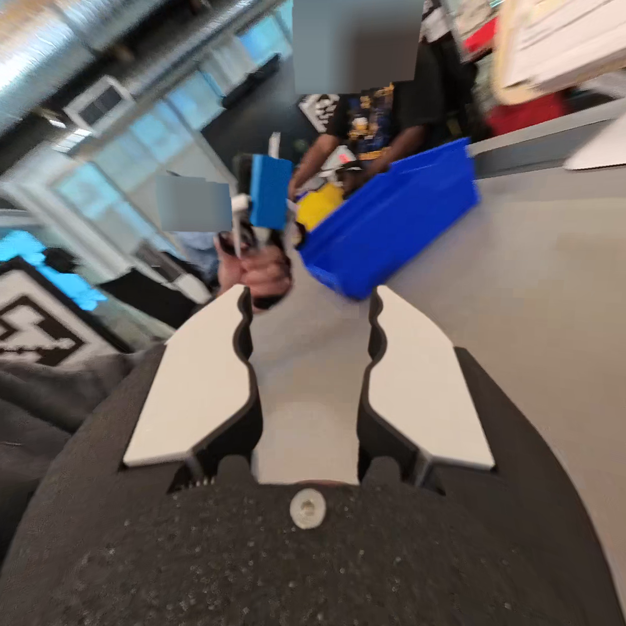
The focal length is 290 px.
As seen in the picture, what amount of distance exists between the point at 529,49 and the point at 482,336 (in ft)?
1.170

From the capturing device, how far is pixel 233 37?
4.090m

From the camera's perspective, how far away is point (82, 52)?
2.550 meters

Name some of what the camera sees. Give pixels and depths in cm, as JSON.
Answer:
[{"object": "blue bin", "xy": [388, 219], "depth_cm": 43.1}]

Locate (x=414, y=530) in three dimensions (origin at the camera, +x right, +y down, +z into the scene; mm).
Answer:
(17, 35, 47)

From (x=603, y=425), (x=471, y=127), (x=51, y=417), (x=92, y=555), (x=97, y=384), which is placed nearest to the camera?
(x=92, y=555)

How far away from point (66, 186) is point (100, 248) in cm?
98.0

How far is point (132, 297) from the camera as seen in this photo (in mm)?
1242

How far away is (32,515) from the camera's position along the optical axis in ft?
0.170

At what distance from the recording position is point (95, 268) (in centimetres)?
445.4

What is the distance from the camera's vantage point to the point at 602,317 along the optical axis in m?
0.226

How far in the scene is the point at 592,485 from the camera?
16.3cm

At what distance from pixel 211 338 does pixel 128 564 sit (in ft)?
0.191

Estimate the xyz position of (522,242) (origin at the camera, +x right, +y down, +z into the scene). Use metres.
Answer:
(0.251, -0.086, 0.344)

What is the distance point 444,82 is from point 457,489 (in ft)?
5.626

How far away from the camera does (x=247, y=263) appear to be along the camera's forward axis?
0.356 m

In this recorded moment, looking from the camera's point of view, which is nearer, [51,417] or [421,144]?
[51,417]

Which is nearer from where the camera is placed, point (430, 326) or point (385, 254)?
point (430, 326)
